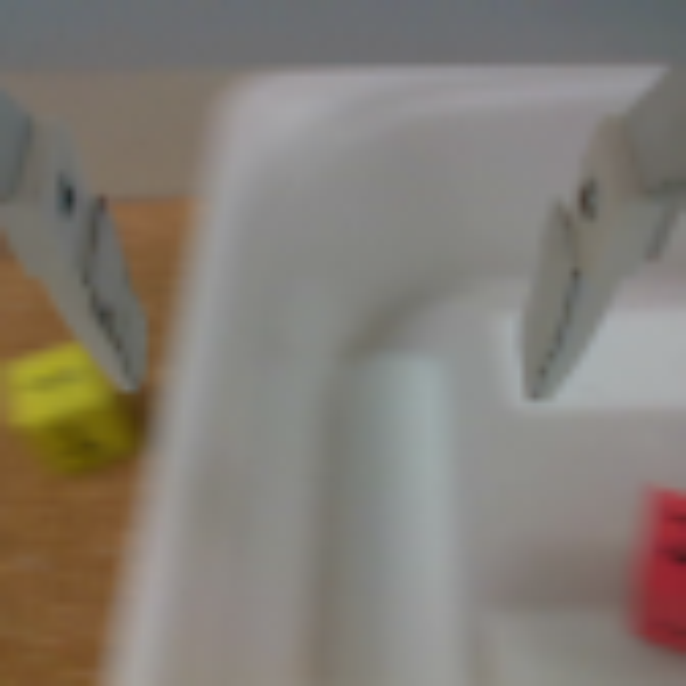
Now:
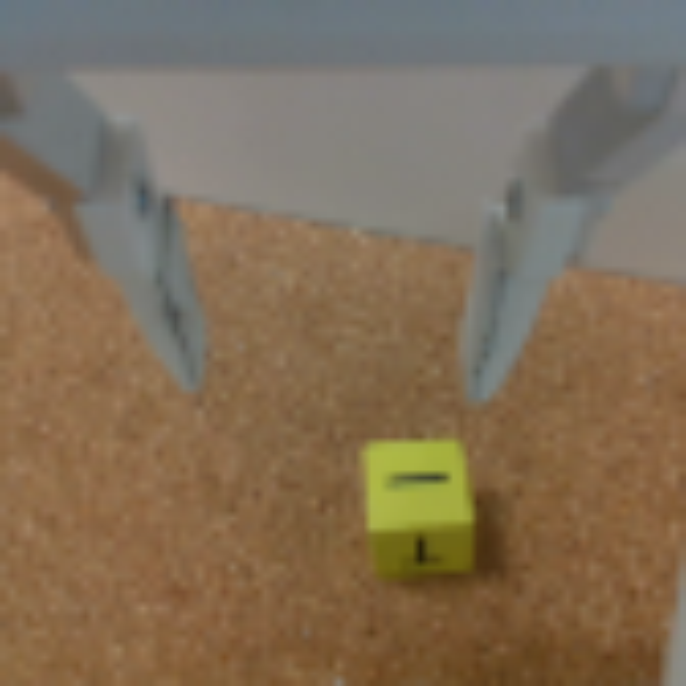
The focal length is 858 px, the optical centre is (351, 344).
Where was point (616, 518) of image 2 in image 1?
hidden
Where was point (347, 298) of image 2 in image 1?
[7, 264]
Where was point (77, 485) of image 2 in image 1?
out of view
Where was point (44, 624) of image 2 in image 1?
out of view
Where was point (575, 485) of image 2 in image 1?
hidden
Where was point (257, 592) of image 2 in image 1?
out of view
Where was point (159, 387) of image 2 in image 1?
out of view
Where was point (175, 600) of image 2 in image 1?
out of view
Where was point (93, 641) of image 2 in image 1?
out of view
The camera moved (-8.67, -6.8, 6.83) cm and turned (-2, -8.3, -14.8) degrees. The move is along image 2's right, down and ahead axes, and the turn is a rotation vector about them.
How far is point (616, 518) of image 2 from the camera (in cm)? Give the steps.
Match in image 1: hidden, so can't triangulate
Depth by eye ≈ 29.7 cm
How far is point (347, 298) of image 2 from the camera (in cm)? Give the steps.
Match in image 1: (7, 264)
Lens distortion: small
With the camera's turn undone = (7, 264) rotated by (2, 8.3, 14.8) degrees = (175, 172)
Parallax in x = 175 - 347 = -172 px
Pixels from centre = 175 - 351 = -176 px
Depth = (focal length · move right - pixels from centre · move ahead) / parallax = (858 · (-8.67) - (-176) · 6.83) / (-172) = (-7438.86 - (-1202.08)) / (-172) = -6236.78 / (-172) = 36.3 cm
